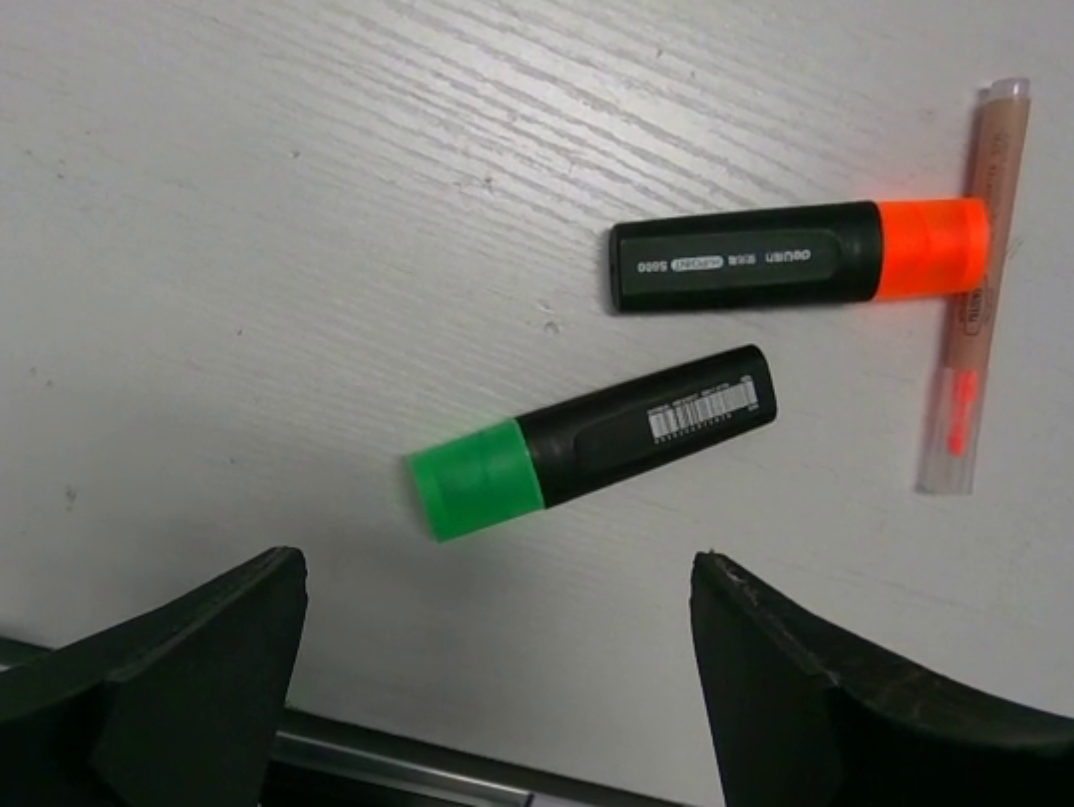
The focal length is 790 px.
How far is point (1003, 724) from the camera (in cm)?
6.8
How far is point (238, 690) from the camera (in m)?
0.116
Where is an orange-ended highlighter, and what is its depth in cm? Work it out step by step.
Pixel: (859, 250)
Edge pixels: (612, 267), (988, 243)
Size in the image = √((988 − 612)² + (267 − 243)²) = 377 px
Physical size ≈ 10.7 cm
Distance = focal length × physical size / size in the image = 790 × 10.7 / 377 = 22.4 cm
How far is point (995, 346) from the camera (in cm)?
24.0
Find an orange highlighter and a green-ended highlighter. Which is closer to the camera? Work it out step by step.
Orange highlighter: at (947, 470), depth ≈ 24.1 cm
Green-ended highlighter: at (539, 460), depth ≈ 21.2 cm
Compare the depths: 21.2 < 24.1
Closer: green-ended highlighter
